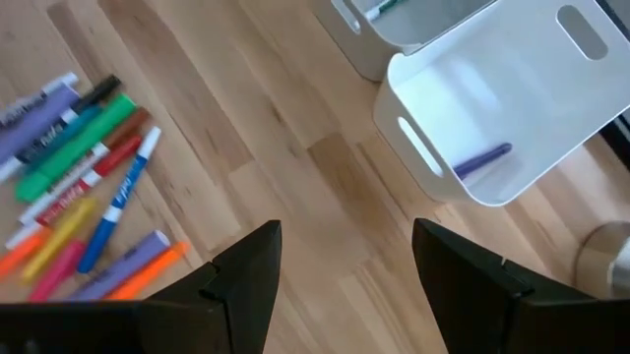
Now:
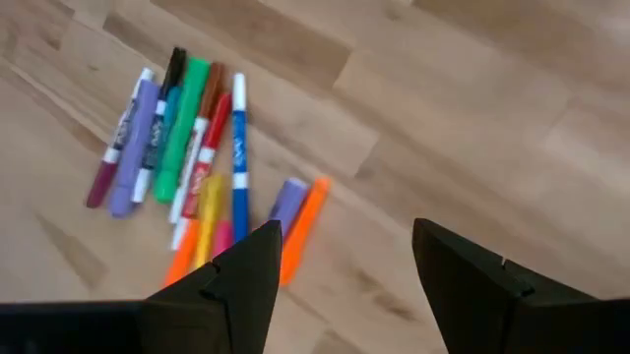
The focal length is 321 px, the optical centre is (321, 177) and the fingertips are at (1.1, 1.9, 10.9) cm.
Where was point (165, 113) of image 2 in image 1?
[71, 123]
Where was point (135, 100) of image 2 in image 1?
[45, 96]
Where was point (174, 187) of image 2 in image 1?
[43, 191]
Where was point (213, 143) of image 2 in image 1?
[103, 170]
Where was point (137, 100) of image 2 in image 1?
[48, 97]
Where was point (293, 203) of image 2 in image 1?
[151, 252]
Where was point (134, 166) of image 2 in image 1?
[8, 151]
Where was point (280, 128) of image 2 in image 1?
[169, 185]
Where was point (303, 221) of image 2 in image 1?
[151, 271]
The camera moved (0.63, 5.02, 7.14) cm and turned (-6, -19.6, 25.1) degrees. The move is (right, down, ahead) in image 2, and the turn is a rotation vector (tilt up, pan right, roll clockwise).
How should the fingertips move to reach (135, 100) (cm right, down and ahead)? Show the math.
Match in image 1: (45, 96)
Lens distortion: small
With the camera's turn undone = (45, 96) rotated by (6, 19.6, -25.1) degrees = (181, 162)
Disparity in y = 162 - 100 = 62 px
Pixels from centre = 162 - 177 = -15 px
Depth = (focal length × move down - pixels from centre × move ahead) / disparity = (321 × 5.02 - (-15) × 7.14) / 62 = (1611.42 - (-107.1)) / 62 = 1718.52 / 62 = 27.7 cm
Right of the camera ≈ -16.3 cm
Down from the camera ≈ -6.7 cm
From the fingertips = (right, down, depth) - fingertips = (-16.3, -6.7, 27.7) - (1.1, 1.9, 10.9) = (-17.4, -8.6, 16.8) cm
Between the fingers? no
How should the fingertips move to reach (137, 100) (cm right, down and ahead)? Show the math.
Match in image 1: (48, 97)
Lens distortion: small
With the camera's turn undone = (48, 97) rotated by (6, 19.6, -25.1) degrees = (183, 162)
Disparity in y = 162 - 100 = 62 px
Pixels from centre = 162 - 177 = -15 px
Depth = (focal length × move down - pixels from centre × move ahead) / disparity = (321 × 5.02 - (-15) × 7.14) / 62 = (1611.42 - (-107.1)) / 62 = 1718.52 / 62 = 27.7 cm
Right of the camera ≈ -16.1 cm
Down from the camera ≈ -6.7 cm
From the fingertips = (right, down, depth) - fingertips = (-16.1, -6.7, 27.7) - (1.1, 1.9, 10.9) = (-17.2, -8.6, 16.8) cm
Between the fingers? no
